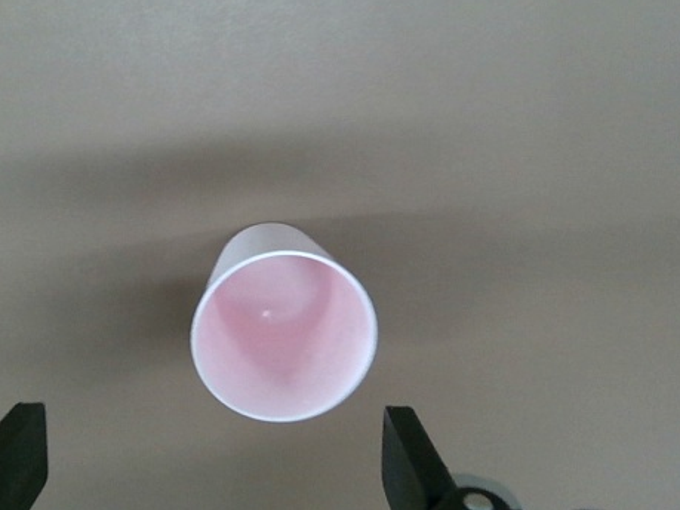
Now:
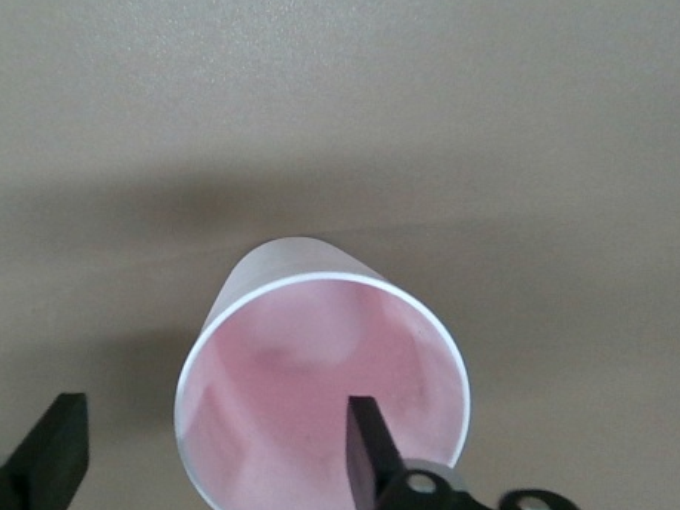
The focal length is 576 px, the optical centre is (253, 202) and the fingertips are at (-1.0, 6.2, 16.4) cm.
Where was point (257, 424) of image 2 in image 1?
[240, 349]
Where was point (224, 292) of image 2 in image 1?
[221, 261]
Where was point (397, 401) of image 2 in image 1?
[335, 341]
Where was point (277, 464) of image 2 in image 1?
[255, 376]
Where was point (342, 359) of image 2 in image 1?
[303, 311]
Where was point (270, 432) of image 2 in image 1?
[251, 357]
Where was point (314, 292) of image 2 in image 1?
[284, 263]
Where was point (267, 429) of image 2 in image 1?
[247, 352]
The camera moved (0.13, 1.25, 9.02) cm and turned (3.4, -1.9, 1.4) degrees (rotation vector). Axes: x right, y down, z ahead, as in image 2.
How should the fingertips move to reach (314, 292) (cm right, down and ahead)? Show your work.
Same point in image 1: (284, 263)
Lens distortion: small
Corrected for the turn = (284, 263) rotated by (-3.4, 1.9, -1.4) degrees = (305, 297)
Parallax in x = 305 - 314 = -9 px, too small to triangulate
Estimated depth ~ 22.1 cm
Right of the camera = (x - centre x) * depth / focal length = (314 - 253) * 22.1 / 576 = 2.3 cm
Down from the camera = (y - centre y) * depth / focal length = (292 - 202) * 22.1 / 576 = 3.5 cm
From the fingertips = (right, down, depth) - fingertips = (2.3, 3.5, 22.1) - (-1.0, 6.2, 16.4) = (3.3, -2.7, 5.7) cm
Between the fingers? no
